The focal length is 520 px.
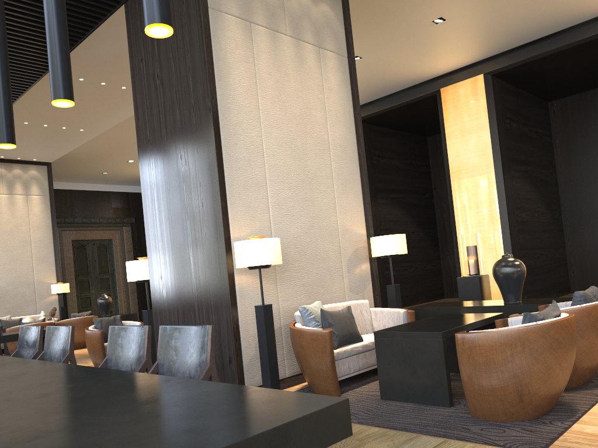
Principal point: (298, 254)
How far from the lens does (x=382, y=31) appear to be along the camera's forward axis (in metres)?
7.52

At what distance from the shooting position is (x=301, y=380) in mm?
4801

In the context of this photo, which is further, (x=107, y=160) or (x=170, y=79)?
(x=107, y=160)

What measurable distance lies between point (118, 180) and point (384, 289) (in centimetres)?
922

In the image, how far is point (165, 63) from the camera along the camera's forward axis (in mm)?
4792

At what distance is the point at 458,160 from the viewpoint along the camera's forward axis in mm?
9485

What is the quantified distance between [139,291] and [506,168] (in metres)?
11.9

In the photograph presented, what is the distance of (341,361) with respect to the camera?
14.2ft

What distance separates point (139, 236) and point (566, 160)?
12450 millimetres

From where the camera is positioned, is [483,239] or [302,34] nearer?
[302,34]

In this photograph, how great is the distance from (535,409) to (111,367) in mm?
2510

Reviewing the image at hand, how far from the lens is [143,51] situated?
199 inches

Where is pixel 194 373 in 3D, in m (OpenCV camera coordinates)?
(-0.50, 0.57, 2.46)

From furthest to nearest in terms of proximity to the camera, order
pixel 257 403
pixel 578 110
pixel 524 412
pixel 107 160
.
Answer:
pixel 107 160
pixel 578 110
pixel 524 412
pixel 257 403

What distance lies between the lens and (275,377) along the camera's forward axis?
163 inches

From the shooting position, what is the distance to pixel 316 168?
5265 millimetres

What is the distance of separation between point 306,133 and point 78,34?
9.54ft

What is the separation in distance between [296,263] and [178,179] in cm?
135

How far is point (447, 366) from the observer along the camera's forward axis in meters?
3.55

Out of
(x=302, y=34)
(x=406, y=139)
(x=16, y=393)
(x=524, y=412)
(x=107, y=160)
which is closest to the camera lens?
(x=16, y=393)

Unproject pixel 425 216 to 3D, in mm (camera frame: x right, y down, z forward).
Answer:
(3110, -933, 12717)

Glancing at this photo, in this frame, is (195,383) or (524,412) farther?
(524,412)

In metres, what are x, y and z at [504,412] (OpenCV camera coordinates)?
(1.22, 0.94, 3.08)
